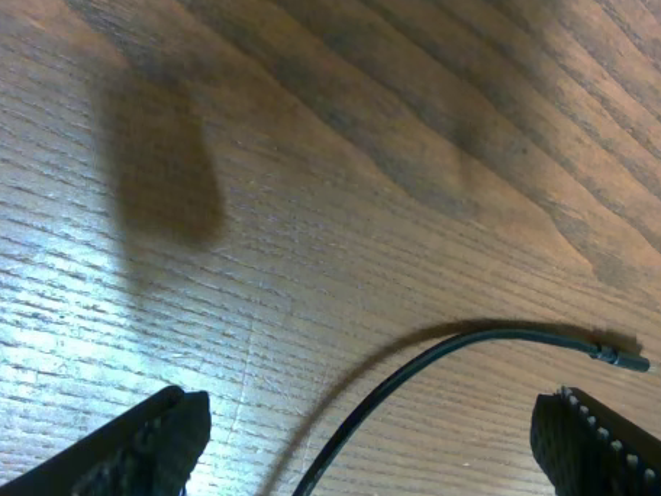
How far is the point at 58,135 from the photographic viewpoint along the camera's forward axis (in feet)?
0.375

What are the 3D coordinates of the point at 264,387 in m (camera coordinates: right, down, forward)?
(-0.019, 0.042, 0.144)

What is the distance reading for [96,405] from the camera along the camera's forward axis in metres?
0.133

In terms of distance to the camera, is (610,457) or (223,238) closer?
(610,457)

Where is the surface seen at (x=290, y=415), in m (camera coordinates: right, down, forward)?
(-0.012, 0.052, 0.149)

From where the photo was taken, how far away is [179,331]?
0.133 meters

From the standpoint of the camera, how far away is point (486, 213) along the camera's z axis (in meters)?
0.147

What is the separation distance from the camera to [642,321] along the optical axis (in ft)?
0.580

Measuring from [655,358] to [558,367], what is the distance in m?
0.051

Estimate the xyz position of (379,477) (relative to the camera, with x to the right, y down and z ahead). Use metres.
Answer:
(0.017, 0.081, 0.164)

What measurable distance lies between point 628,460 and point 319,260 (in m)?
0.090

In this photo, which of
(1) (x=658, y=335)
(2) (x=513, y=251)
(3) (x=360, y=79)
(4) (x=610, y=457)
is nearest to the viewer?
(4) (x=610, y=457)

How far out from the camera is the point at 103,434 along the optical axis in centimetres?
7.5

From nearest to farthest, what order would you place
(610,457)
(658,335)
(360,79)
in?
(610,457) < (360,79) < (658,335)

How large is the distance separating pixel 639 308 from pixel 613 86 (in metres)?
0.087

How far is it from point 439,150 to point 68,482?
0.115 m

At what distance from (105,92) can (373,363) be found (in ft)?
0.346

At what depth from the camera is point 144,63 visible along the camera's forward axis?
0.114 m

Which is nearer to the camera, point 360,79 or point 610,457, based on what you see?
point 610,457

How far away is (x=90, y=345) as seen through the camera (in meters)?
0.129

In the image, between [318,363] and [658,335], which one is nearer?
[318,363]

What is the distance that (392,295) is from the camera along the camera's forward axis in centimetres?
14.6

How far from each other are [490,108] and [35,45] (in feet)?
0.382
